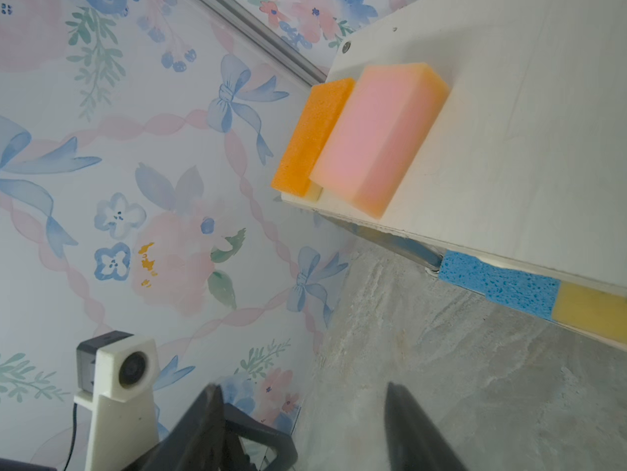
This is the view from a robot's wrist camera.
[request] Horizontally, relative to the pink sponge located at [396, 100], is the yellow sponge located at [605, 314] left or right in the picture?
[reply] Right
[request] To bring the pink sponge located at [396, 100] over to the yellow sponge located at [605, 314], does the robot need to move it down or up in the image?
[reply] Down
